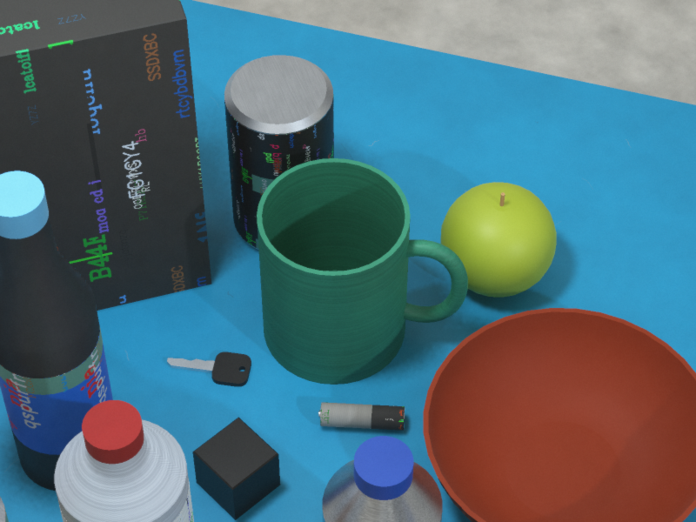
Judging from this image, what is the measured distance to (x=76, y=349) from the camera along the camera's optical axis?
0.955 m

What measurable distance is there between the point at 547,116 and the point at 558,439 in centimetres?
26.7

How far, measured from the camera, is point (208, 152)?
121.7cm

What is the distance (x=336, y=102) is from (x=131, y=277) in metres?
0.217

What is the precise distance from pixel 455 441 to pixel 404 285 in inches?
3.85

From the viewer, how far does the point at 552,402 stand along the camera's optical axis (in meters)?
1.083

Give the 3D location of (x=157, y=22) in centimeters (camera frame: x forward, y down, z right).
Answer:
(96.2, -12.8, -10.2)

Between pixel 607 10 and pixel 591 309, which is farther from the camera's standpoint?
pixel 607 10

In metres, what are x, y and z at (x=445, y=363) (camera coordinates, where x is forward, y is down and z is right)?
(1.046, 0.059, 0.057)

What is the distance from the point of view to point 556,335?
42.45 inches

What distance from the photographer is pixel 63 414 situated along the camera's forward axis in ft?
3.246

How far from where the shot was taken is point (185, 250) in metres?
1.113

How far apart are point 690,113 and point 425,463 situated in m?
0.341

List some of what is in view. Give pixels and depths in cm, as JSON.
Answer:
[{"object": "battery", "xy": [362, 416], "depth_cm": 106.7}, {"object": "bowl", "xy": [564, 422], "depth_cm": 107.6}]

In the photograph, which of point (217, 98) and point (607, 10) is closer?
point (217, 98)

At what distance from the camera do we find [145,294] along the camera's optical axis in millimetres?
1134

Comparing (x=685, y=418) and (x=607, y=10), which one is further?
(x=607, y=10)

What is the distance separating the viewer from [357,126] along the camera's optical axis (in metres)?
1.232
